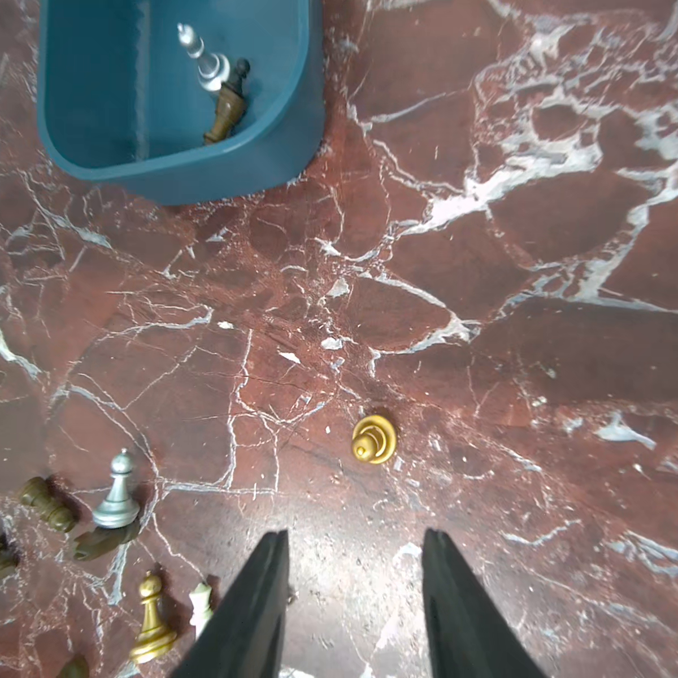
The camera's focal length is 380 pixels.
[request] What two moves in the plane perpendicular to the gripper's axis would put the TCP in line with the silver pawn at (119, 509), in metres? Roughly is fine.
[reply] left by 0.14 m and down by 0.11 m
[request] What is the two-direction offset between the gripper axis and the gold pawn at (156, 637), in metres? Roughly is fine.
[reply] left by 0.11 m and down by 0.16 m
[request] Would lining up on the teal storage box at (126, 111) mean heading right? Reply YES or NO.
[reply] NO
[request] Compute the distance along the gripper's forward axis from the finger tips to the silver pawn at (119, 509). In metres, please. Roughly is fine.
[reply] 0.10 m
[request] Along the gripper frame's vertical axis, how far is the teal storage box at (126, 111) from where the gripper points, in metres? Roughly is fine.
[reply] up by 0.10 m
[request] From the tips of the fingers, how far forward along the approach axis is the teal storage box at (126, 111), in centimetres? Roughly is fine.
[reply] 24 cm
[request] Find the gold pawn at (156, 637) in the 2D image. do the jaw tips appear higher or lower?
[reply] higher
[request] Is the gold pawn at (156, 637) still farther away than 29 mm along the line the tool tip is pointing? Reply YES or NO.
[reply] YES
